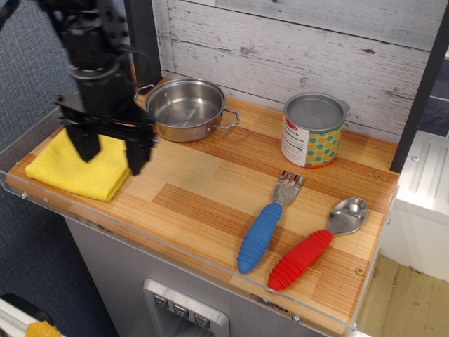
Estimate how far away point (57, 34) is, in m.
0.330
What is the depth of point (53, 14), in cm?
32.0
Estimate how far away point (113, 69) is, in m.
0.349
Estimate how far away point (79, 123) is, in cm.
40.1
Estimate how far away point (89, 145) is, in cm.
42.6
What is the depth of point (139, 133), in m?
0.382
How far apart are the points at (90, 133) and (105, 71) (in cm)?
9.5
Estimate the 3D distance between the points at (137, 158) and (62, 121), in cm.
7.8
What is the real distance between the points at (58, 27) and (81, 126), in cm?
10.2
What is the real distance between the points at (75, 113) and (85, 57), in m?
0.077
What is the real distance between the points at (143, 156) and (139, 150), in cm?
3.2
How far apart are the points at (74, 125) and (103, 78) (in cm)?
7.3
